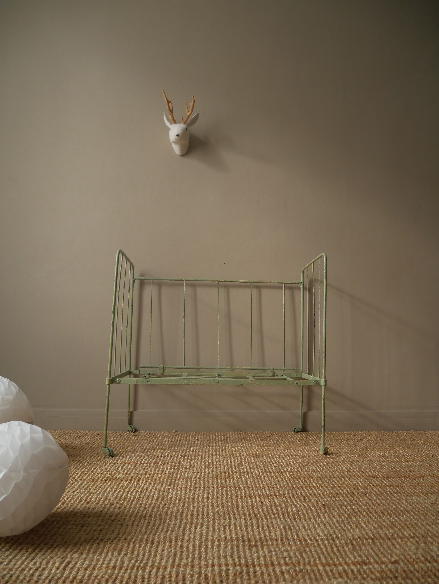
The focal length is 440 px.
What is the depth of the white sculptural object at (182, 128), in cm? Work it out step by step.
Endpoints: (163, 90), (181, 155)
Actual size: about 27.8 cm
Apparent size = sqrt((181 - 163)^2 + (155 - 90)^2) = 67 px
Distance = focal length * actual size / apparent size = 440 * 27.8 / 67 = 182.6 cm
